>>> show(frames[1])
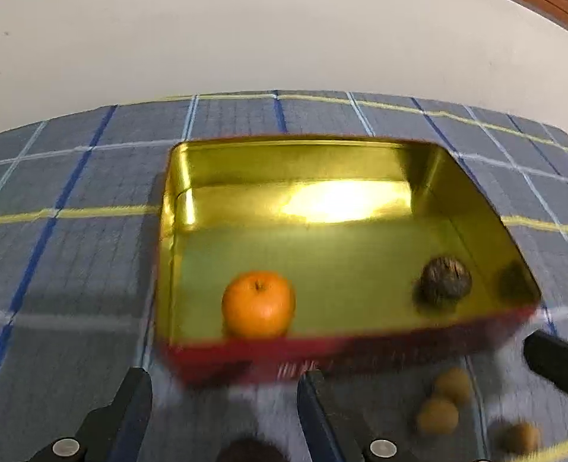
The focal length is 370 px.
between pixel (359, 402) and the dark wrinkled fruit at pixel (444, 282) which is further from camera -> The dark wrinkled fruit at pixel (444, 282).
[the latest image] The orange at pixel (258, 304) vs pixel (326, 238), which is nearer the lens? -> The orange at pixel (258, 304).
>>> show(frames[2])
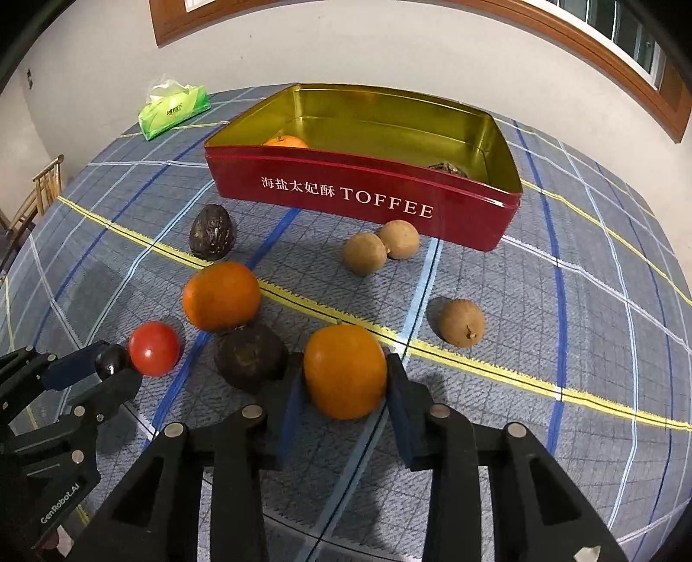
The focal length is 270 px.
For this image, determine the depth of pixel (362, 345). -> 4.1 in.
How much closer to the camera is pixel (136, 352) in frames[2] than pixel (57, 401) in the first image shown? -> 2.3 in.
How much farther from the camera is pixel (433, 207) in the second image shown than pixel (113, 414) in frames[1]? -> 3.0 in.
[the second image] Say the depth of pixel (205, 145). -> 6.5 in.
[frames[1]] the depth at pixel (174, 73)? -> 21.5 in.
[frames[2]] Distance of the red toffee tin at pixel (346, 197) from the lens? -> 6.6 in.
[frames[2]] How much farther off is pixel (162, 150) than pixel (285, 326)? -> 5.7 in.
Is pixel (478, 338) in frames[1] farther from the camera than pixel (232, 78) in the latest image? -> No.
